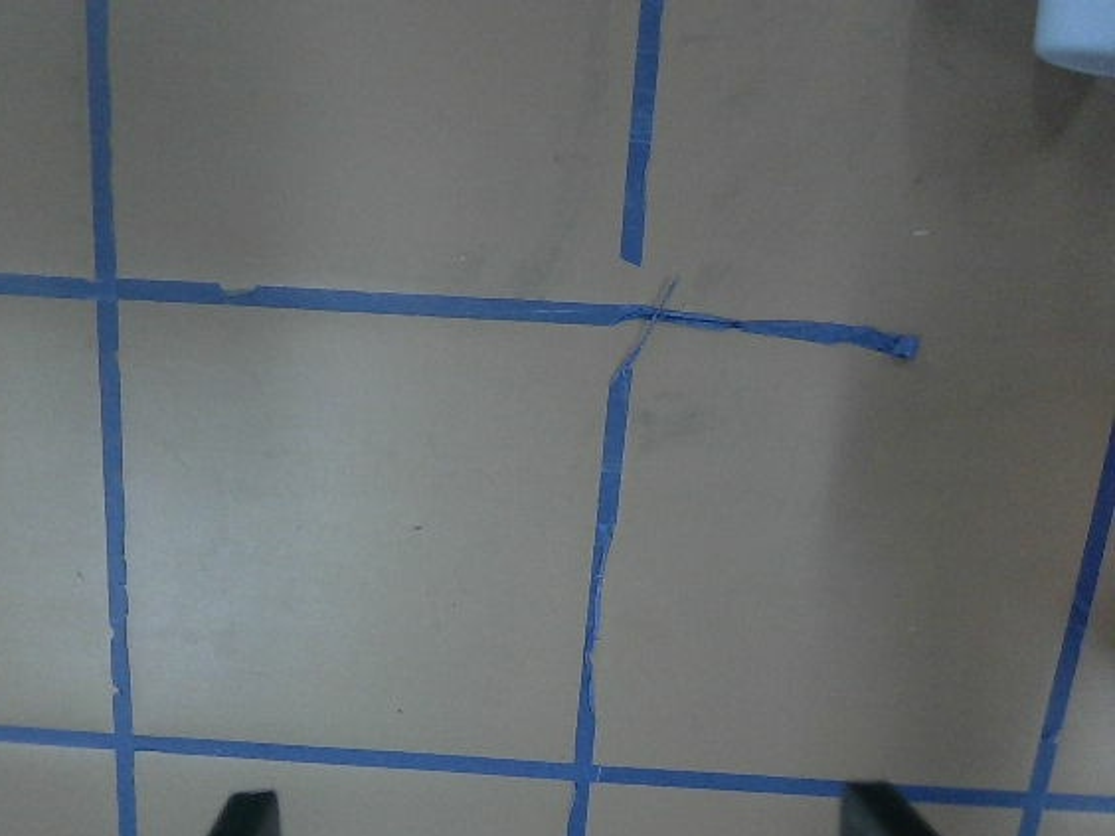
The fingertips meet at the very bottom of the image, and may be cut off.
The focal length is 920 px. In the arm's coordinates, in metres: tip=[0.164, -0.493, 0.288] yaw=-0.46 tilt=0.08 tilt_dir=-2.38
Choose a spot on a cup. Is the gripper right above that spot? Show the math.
Cup: at (1080, 30)
Where the gripper would land: (531, 491)
Gap right in the image ≈ 0.212 m
Gap up in the image ≈ 0.188 m
Image right, in the arm's axes = (cos(yaw), sin(yaw)) = (cos(-0.46), sin(-0.46)) = (0.896, -0.444)
Image up, in the arm's axes = (-sin(yaw), cos(yaw)) = (0.444, 0.896)
Move = gap right * image right + gap up * image up = 0.212 * (0.896, -0.444) + 0.188 * (0.444, 0.896) = (0.273, 0.074) m
New position = tip + move = (0.164, -0.493) + (0.273, 0.074) = (0.437, -0.419) m
Distance to move = sqrt(0.273^2 + 0.074^2) = 0.283 m
Lined up (within 0.02 m)? 0.283 >= 0.02, so no
